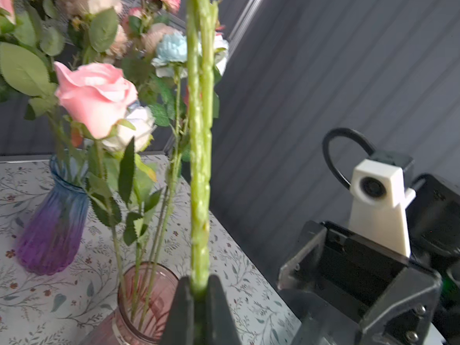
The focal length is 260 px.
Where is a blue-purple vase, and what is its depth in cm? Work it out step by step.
Position in the image: (54, 227)
Opposite edges: (35, 211), (83, 229)
Size in pixels = √((83 - 35)² + (229 - 211)²) = 51 px
Actual size ≈ 8.6 cm
Distance from the camera = focal length · actual size / size in pixels = 260 · 8.6 / 51 = 43.8 cm
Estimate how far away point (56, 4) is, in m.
0.367
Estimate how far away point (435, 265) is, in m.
0.288
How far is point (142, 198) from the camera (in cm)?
31.3
